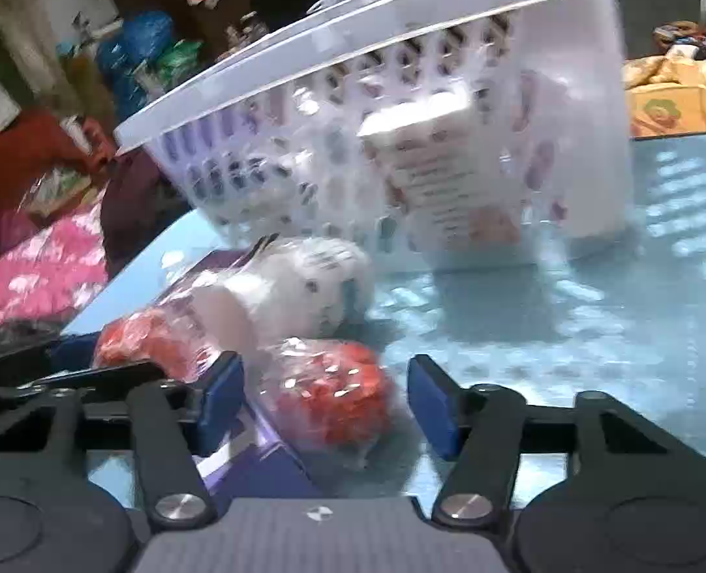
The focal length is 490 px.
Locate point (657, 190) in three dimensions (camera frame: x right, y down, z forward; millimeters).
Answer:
(155, -45, 209)

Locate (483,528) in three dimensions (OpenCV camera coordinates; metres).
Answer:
(0.018, 0.032, 0.058)

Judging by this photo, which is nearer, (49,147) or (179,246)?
(179,246)

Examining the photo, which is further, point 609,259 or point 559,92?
point 609,259

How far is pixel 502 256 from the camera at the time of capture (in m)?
0.217

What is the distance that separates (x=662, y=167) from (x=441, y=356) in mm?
163

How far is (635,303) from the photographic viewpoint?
167mm

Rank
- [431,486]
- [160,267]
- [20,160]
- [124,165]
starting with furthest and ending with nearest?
[20,160], [124,165], [160,267], [431,486]

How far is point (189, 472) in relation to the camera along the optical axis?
6.7 centimetres

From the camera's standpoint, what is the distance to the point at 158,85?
2.796 meters

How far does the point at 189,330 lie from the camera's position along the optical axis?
0.622ft

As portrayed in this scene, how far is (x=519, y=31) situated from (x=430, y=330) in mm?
127

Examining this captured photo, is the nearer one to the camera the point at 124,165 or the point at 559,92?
the point at 559,92

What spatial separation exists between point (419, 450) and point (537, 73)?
0.139 m

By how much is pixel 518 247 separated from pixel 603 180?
0.050 metres

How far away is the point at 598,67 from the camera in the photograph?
147 mm

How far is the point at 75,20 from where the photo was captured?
9.446 feet

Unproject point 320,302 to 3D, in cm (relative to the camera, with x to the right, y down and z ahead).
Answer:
(-1.3, 0.6, 19.4)

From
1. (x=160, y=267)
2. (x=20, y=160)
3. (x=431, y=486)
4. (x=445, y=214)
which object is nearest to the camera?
(x=431, y=486)

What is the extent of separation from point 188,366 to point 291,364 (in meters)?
0.063

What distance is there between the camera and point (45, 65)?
2.914 metres

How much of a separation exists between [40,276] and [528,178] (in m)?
1.574

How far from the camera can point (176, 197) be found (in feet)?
3.524
